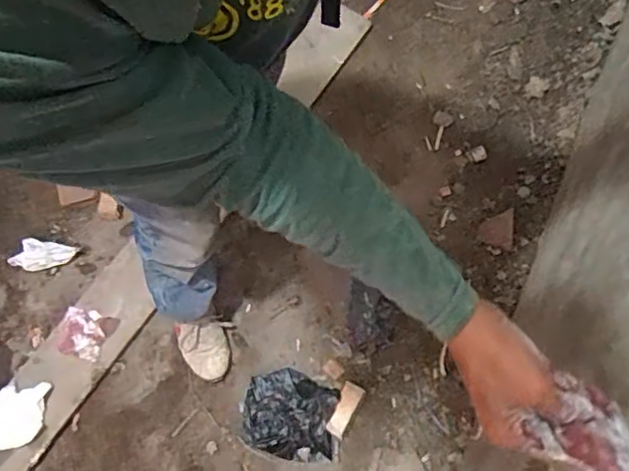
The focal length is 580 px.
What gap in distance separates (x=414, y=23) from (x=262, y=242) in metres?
0.717

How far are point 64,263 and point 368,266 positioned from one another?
3.551ft

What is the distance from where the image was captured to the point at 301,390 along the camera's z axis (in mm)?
1239

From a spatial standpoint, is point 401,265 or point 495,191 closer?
point 401,265

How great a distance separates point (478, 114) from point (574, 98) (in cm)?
22.3

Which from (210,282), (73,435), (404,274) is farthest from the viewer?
(73,435)

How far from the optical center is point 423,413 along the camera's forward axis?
1213mm

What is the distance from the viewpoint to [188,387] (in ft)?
4.092

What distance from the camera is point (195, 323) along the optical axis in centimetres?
123.9

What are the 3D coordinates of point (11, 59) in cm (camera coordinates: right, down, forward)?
(-12.8, -7.5, 24.1)

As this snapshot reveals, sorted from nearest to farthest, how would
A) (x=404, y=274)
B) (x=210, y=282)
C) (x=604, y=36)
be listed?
(x=404, y=274) < (x=210, y=282) < (x=604, y=36)

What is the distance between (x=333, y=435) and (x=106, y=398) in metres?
0.501

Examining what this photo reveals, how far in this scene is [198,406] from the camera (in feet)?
4.023

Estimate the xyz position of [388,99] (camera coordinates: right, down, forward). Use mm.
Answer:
(187, -347, 1464)

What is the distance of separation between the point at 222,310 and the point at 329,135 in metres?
0.886

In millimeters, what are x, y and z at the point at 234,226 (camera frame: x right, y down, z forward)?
(-193, -22, 1392)

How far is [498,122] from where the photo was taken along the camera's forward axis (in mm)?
1434

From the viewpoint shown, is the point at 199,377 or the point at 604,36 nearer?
the point at 199,377

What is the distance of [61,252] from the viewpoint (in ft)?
4.343

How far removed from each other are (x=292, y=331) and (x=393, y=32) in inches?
32.56

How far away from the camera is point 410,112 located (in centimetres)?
145.0

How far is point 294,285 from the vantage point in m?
1.326

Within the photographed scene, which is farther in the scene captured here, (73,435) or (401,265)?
(73,435)
